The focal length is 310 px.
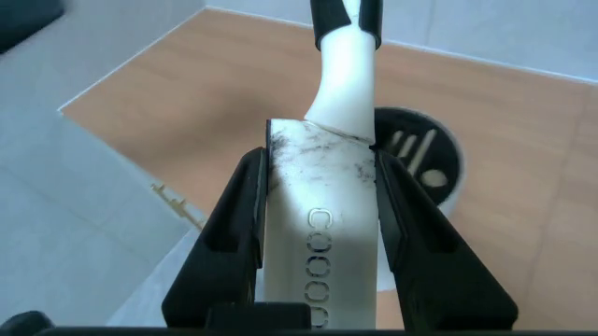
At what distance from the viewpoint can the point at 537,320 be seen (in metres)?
0.37

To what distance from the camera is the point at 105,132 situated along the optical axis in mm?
847

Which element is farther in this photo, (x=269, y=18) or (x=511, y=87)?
(x=269, y=18)

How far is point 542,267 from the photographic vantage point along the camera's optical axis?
403 millimetres

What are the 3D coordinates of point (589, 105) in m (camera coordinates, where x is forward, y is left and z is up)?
(0.539, -0.525, 0.115)

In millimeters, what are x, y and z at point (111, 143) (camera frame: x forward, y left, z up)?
(796, 484, 67)

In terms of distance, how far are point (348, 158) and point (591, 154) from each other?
0.59m

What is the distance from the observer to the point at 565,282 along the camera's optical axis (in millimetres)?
387

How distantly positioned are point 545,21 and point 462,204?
1.209ft

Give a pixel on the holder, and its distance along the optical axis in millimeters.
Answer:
(421, 163), 310 millimeters

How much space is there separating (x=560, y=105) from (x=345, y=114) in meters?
0.63

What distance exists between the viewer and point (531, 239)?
0.43 m

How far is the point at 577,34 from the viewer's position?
1.695ft

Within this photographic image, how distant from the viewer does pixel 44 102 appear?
82.4cm

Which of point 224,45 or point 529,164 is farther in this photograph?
point 224,45

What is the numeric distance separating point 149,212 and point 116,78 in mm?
515

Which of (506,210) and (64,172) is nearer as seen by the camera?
(506,210)

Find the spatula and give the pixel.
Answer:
(321, 215)

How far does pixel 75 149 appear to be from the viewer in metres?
0.92

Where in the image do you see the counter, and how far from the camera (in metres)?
[215,84], 0.868 metres
